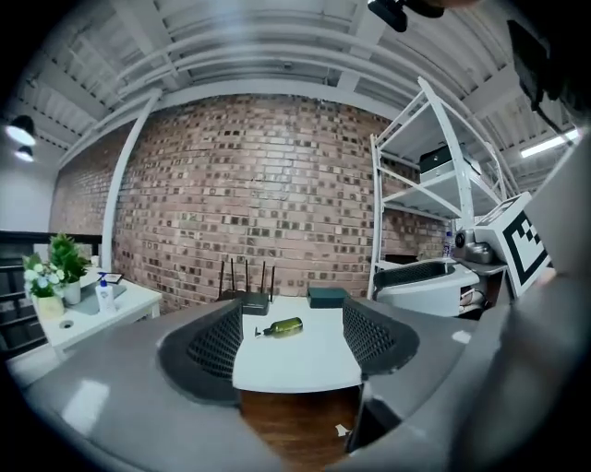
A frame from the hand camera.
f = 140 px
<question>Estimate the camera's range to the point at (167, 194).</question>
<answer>31.0 in.</answer>
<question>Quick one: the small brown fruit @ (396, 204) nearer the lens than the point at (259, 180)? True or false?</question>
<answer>Not in the image.</answer>
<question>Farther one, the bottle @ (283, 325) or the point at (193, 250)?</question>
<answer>The point at (193, 250).</answer>
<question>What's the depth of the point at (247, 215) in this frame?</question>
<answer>32.8 in.</answer>
